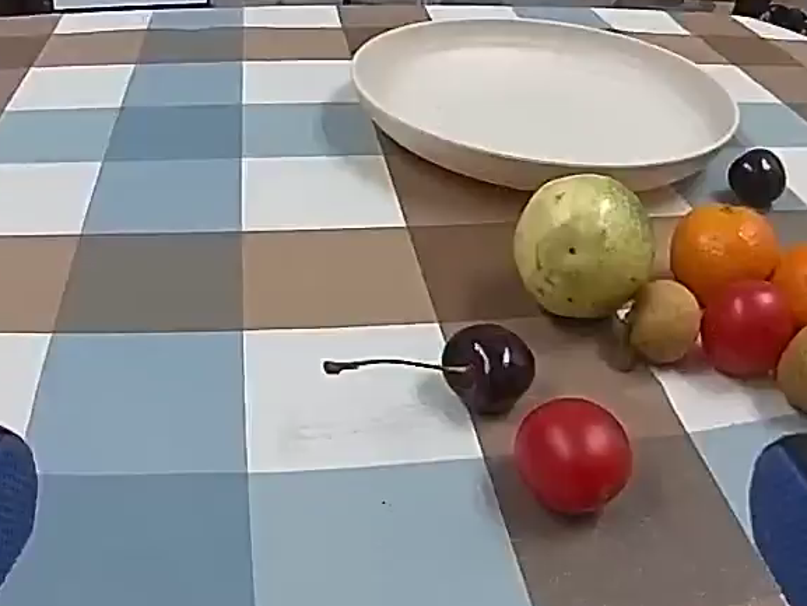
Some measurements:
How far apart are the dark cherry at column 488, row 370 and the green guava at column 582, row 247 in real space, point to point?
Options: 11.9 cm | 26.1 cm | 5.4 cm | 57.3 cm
5.4 cm
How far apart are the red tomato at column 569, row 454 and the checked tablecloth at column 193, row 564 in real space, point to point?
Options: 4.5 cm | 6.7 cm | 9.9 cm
9.9 cm
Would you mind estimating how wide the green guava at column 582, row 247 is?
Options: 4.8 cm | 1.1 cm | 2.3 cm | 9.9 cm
4.8 cm
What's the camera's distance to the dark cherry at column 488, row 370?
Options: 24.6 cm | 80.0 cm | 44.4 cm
24.6 cm
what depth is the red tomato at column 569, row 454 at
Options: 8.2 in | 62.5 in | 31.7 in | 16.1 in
8.2 in
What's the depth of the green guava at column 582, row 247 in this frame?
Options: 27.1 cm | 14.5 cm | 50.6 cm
27.1 cm
